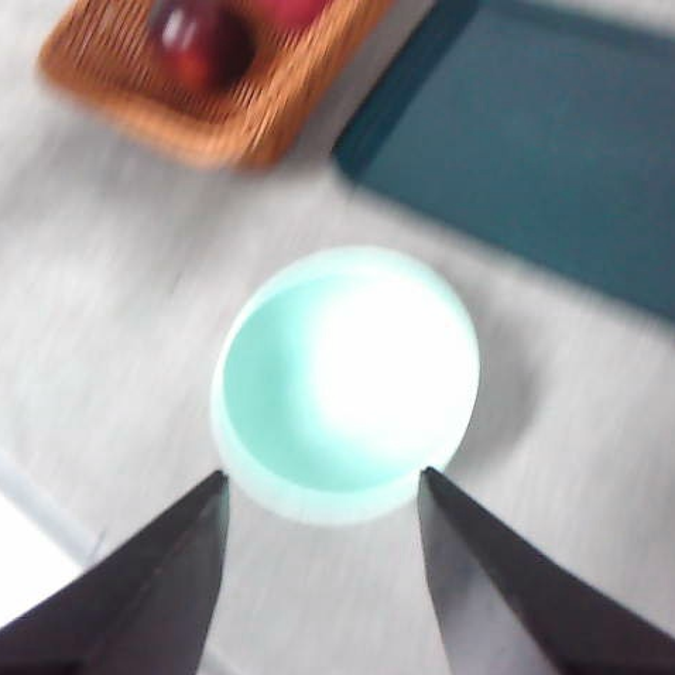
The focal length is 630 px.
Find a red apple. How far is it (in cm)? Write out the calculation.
Pixel: (204, 43)
Endpoints: (153, 46), (254, 46)
Size in pixels = 254 - 153 = 101 px
Real size ~ 6.7 cm
Distance = focal length * real size / size in pixels = 630 * 6.7 / 101 = 41.8 cm
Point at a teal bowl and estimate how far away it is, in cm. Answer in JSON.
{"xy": [345, 384], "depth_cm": 32.2}
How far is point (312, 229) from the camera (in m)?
0.379
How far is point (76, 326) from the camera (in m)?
0.408
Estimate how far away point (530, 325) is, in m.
0.319
